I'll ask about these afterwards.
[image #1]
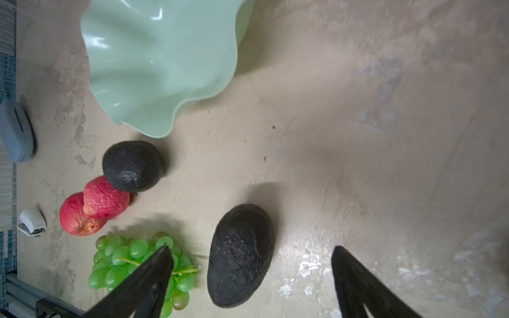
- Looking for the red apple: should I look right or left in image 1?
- left
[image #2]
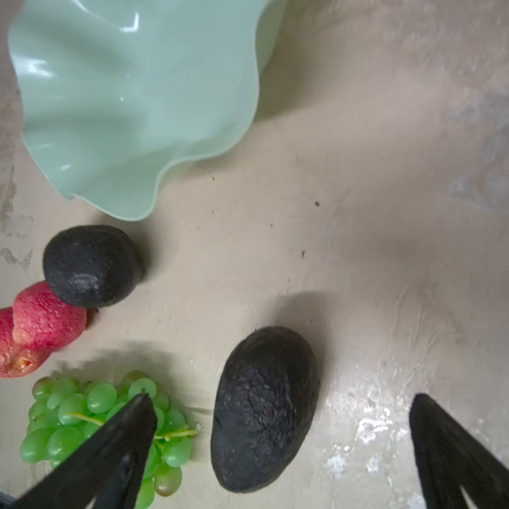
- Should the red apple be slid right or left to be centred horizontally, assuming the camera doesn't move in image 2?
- right
